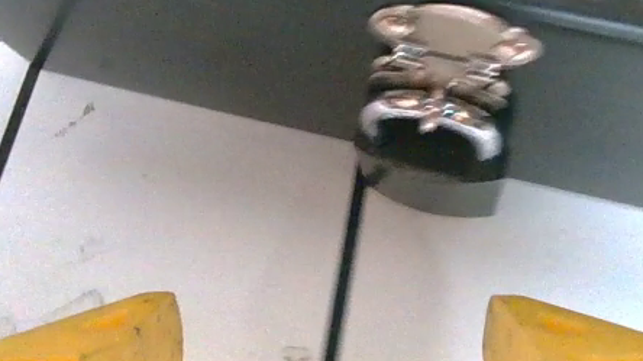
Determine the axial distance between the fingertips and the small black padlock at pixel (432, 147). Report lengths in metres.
0.022 metres
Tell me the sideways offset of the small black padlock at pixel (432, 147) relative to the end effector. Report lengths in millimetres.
right: 18 millimetres
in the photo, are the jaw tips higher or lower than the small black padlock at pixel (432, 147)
lower
